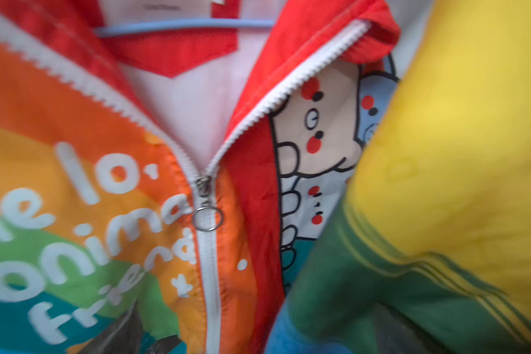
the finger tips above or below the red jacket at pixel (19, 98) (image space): below
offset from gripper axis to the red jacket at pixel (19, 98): left by 9.1 centimeters / up by 7.5 centimeters
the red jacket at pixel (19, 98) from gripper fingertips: 12.2 centimeters
